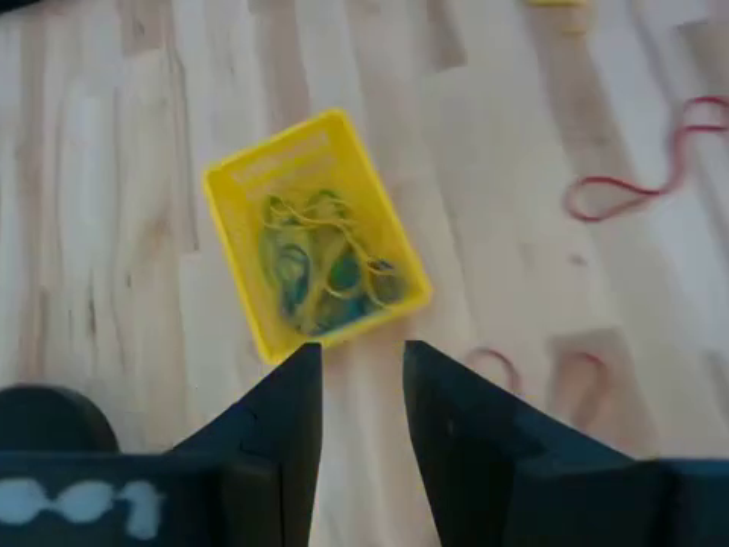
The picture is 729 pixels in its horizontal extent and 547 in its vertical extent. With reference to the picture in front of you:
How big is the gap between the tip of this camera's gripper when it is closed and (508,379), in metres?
0.254

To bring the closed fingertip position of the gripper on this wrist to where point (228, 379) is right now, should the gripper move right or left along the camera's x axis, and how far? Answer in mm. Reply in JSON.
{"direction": "left", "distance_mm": 103}

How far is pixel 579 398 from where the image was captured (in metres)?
0.331

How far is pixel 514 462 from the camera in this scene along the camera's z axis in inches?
2.43

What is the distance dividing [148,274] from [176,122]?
0.142 m

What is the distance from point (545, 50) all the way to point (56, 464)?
1.466 ft

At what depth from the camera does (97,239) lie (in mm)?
409

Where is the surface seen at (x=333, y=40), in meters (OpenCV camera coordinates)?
(-0.028, -0.205, 0.432)

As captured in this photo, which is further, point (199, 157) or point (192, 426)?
point (199, 157)

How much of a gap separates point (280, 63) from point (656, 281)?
0.344 m

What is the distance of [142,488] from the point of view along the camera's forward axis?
34 millimetres

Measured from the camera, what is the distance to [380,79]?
416 mm

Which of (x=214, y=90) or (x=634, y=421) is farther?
(x=214, y=90)

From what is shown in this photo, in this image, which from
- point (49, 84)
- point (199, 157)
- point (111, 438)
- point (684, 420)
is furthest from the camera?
point (49, 84)

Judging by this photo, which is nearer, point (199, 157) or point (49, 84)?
point (199, 157)

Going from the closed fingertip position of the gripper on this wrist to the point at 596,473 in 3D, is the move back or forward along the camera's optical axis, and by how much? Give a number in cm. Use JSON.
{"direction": "back", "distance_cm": 6.2}

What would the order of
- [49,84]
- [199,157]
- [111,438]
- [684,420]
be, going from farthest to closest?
1. [49,84]
2. [199,157]
3. [111,438]
4. [684,420]

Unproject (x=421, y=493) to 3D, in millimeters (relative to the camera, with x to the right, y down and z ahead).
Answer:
(37, 145, 327)

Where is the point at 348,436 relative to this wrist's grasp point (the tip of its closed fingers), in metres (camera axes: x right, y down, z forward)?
(-0.012, 0.094, 0.232)

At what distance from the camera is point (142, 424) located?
0.361 m

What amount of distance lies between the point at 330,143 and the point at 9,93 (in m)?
0.360

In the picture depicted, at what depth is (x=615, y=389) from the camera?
0.330 meters

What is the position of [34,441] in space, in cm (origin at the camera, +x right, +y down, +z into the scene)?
(-24.3, 12.4, 33.9)

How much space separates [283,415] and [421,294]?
0.237 m

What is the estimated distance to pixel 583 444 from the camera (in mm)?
66

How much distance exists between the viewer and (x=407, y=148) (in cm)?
39.5

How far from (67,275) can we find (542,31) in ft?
1.459
